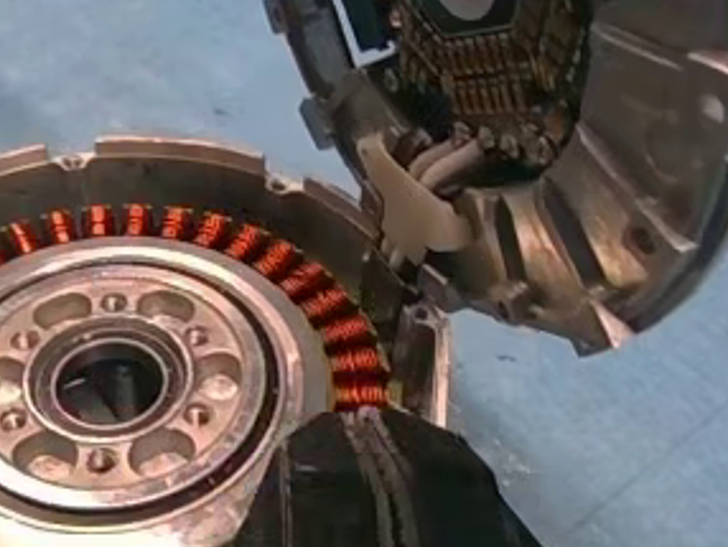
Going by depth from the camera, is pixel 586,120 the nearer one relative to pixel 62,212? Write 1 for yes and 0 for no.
1

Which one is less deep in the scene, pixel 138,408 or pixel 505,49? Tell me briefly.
Pixel 505,49, by the look of it.

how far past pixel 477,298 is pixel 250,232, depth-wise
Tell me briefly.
My estimate is 1.0 in.

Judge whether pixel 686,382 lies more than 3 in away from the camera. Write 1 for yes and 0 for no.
1

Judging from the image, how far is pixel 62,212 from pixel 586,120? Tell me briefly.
Roughly 3.7 in.

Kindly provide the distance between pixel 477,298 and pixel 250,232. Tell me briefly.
Just about 1.7 in.

